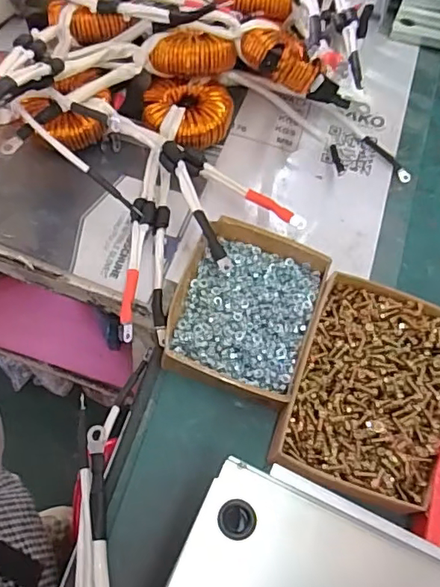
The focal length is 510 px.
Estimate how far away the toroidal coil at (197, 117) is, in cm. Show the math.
Edge pixels: (142, 114), (234, 114)
Real size ≈ 11.6 cm
Size in pixels = 234 − 142 = 92 px
Depth = focal length × real size ÷ size in pixels = 510 × 11.6 ÷ 92 = 64.3 cm
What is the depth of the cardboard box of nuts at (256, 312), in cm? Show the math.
Edge pixels: (270, 231), (216, 384)
Real size ≈ 17.3 cm
Size in pixels = √((270 − 216)² + (384 − 231)²) = 162 px
Depth = focal length × real size ÷ size in pixels = 510 × 17.3 ÷ 162 = 54.5 cm
